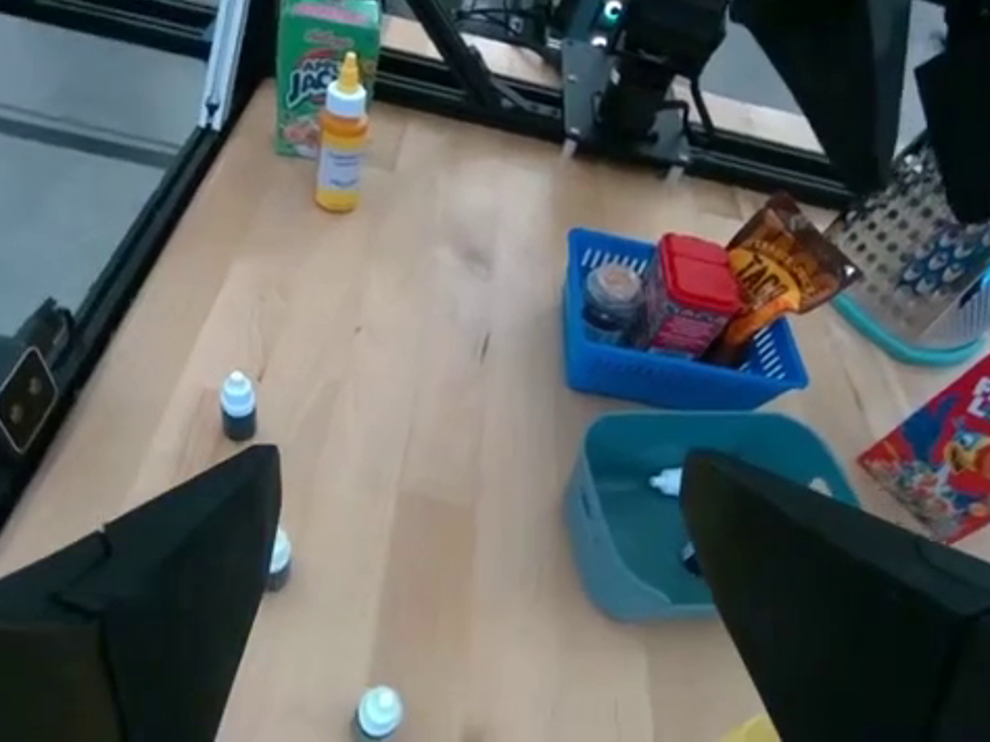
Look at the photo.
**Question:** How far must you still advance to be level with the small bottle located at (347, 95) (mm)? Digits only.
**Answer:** 407

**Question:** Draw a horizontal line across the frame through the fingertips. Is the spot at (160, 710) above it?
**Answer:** no

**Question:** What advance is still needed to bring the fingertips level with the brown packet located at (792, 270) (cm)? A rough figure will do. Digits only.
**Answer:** 33

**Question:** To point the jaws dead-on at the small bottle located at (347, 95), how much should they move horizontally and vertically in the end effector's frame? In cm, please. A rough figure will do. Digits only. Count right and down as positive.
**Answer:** [-6, -6]

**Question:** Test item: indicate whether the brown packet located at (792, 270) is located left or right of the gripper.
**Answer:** right

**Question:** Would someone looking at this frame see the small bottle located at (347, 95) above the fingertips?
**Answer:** yes

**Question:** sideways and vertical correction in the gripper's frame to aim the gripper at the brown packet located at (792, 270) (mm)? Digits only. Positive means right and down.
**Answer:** [227, 42]

